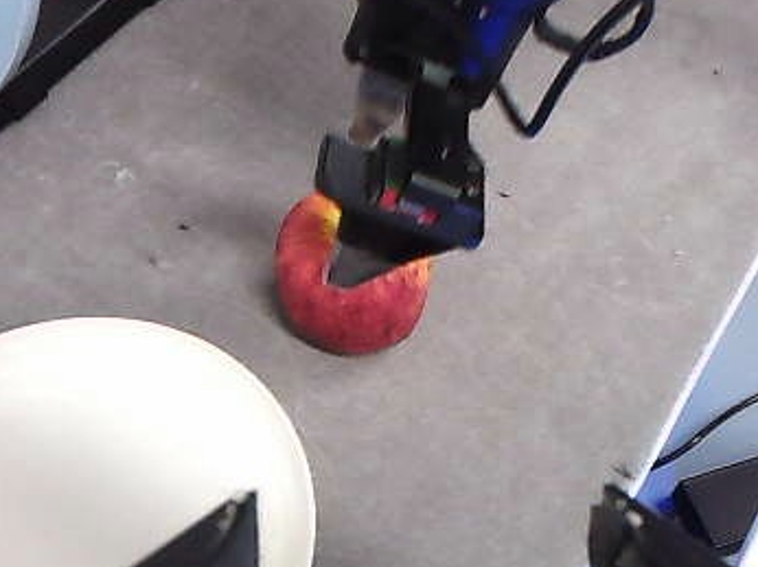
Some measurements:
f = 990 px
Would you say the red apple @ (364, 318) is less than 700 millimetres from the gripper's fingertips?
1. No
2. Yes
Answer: 2
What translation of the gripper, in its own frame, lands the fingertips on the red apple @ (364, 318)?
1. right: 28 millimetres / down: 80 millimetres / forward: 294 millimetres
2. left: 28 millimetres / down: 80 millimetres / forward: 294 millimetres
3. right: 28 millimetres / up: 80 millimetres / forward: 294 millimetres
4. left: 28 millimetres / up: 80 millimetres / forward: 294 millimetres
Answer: 2
